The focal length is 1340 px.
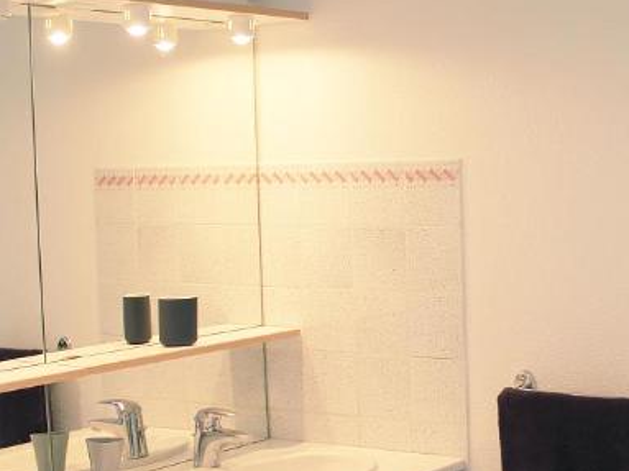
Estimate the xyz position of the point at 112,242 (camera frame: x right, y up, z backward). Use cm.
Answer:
(-46, -2, -316)

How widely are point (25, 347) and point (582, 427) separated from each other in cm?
119

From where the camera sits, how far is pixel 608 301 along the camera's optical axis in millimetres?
2883

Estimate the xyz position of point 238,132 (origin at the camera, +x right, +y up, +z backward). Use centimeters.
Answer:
(-18, 26, -341)

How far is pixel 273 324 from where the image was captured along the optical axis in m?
3.44

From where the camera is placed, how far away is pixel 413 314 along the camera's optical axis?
10.5ft

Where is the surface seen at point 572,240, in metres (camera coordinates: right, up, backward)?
(0.57, -0.01, -2.94)

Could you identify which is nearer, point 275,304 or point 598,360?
point 598,360

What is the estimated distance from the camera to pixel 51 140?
3024 millimetres

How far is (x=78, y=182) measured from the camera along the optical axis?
3.10 m

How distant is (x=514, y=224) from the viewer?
3020 millimetres

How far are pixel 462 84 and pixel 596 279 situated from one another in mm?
555

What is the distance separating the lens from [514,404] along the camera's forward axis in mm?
2888

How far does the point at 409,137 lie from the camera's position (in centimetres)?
318

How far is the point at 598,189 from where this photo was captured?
9.48 feet

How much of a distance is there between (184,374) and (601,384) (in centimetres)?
101

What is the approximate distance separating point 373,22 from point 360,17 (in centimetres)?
4

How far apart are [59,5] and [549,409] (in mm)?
1351

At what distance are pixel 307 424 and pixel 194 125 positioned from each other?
0.79 m
